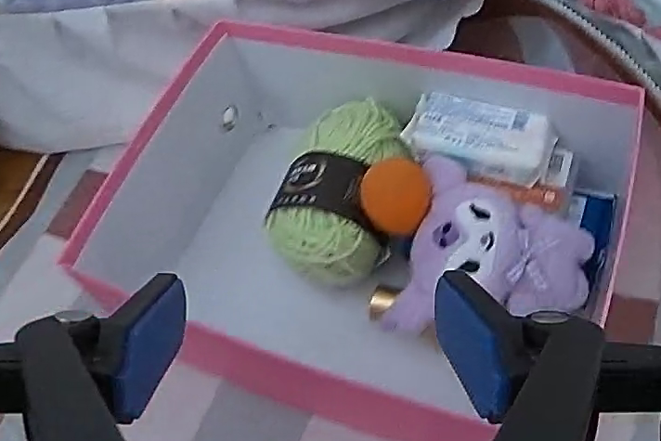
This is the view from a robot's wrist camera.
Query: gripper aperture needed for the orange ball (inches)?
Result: 1.6 inches.
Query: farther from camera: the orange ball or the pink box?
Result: The pink box.
